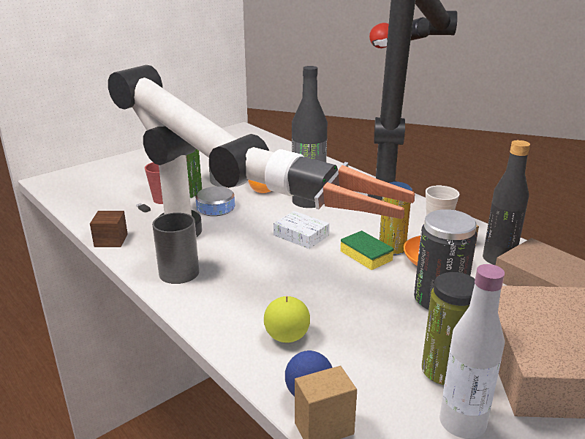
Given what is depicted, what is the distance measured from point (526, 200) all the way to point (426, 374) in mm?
397

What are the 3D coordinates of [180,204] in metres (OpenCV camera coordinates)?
(-0.219, -0.029, 1.153)

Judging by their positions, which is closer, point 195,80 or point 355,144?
point 195,80

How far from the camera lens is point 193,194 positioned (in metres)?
1.356

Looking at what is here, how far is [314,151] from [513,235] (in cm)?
43.3

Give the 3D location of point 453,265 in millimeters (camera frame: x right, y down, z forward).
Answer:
(251, 72, 921)

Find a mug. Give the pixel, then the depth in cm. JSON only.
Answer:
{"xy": [176, 247], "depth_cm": 101.3}

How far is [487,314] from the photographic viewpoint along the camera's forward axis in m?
0.670

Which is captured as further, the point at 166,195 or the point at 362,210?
the point at 166,195

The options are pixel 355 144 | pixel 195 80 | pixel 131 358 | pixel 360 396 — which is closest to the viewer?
pixel 360 396

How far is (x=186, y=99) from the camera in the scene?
65.57 inches

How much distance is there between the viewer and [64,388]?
5.749 feet

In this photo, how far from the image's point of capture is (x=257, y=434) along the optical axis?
191.4cm

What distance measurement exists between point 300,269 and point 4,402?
1.490 meters

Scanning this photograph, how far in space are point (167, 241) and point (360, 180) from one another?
355 mm

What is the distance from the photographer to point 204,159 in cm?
155.8

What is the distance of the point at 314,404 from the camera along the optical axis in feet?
2.282

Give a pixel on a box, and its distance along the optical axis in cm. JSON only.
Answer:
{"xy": [541, 266], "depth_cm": 101.2}

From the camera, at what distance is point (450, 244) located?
904mm
